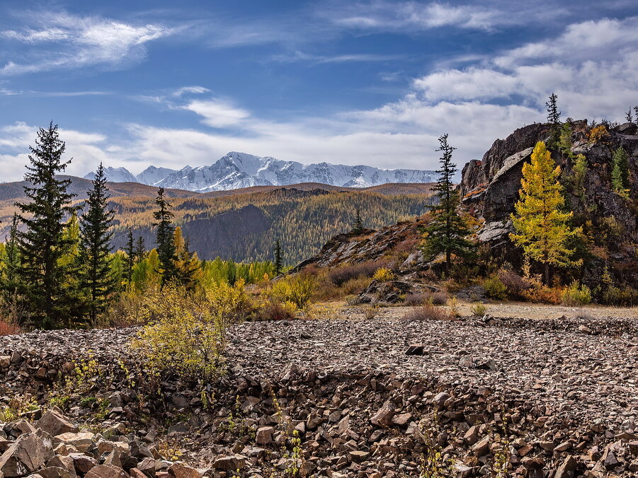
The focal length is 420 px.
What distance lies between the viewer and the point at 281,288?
18452 mm

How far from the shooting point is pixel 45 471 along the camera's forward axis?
306 cm

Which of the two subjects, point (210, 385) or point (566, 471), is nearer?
point (566, 471)

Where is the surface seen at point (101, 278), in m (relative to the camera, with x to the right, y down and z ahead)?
(-10.67, 1.97, 19.57)

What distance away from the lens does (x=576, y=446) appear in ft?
15.8

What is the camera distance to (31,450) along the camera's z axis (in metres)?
3.14

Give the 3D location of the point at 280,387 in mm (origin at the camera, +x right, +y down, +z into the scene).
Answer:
(-644, 2436, 6836)

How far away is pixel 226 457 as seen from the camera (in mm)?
5096

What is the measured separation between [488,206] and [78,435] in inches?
1310

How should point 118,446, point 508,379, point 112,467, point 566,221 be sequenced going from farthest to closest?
point 566,221
point 508,379
point 118,446
point 112,467

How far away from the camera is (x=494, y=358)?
26.3 feet

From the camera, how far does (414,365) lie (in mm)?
7392

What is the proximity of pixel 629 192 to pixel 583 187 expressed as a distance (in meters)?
3.30

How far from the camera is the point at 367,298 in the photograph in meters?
22.0

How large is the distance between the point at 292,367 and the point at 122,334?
504cm

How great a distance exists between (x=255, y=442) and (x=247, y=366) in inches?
78.2

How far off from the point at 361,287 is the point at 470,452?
2196cm

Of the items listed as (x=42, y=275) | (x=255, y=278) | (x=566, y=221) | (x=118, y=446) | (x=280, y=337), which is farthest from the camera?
(x=255, y=278)

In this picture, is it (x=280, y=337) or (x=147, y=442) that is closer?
(x=147, y=442)

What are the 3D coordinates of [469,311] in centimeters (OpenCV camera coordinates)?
(586, 287, 1716)

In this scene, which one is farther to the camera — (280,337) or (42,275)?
(42,275)

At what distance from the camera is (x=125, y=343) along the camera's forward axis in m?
8.63

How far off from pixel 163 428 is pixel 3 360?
11.5ft
